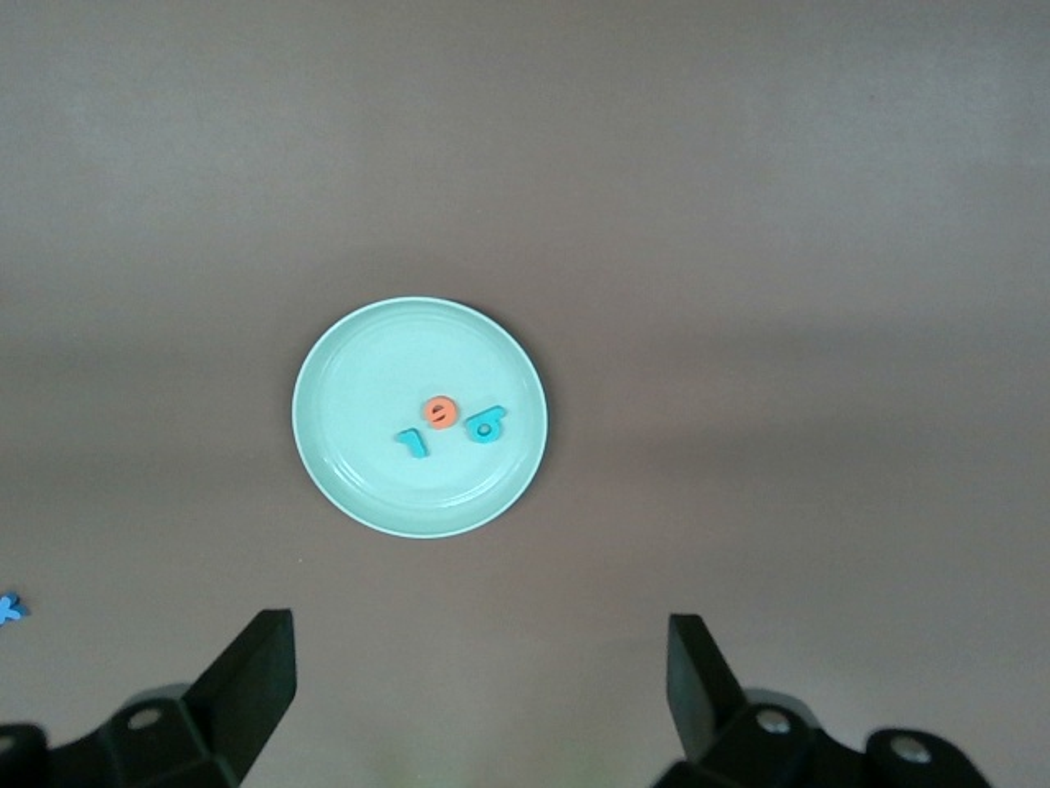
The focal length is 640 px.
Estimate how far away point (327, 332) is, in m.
0.475
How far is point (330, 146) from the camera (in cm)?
46.4
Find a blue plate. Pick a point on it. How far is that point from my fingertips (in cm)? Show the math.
Where the fingertips would meet: pixel (487, 627), depth ≈ 16.4 cm
Blue plate: pixel (420, 406), depth ≈ 51.6 cm
Forward = object depth − fingertip depth = 51.6 − 16.4 = 35.2 cm
Right of the fingertips ≈ -7.7 cm
Down from the fingertips ≈ -5.2 cm
Total distance = √(forward² + right² + down²) = √(35.2² + (-7.7)² + (-5.2)²) = 36.4 cm
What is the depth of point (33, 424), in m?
0.517
